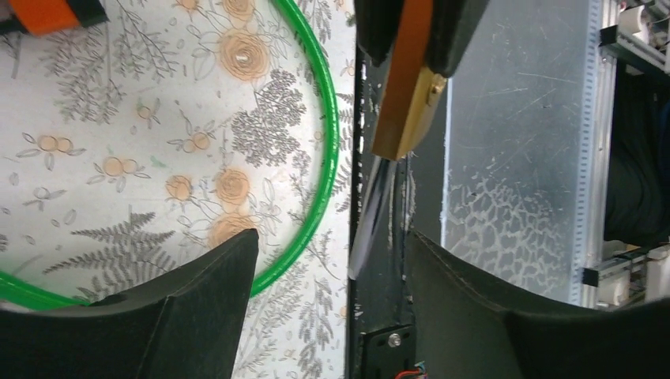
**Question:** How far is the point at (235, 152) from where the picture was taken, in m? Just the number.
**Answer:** 0.272

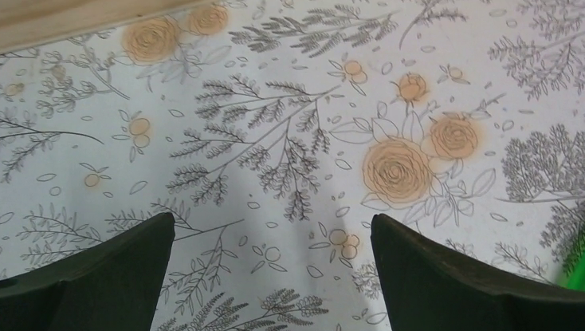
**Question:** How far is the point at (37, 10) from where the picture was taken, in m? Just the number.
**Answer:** 0.205

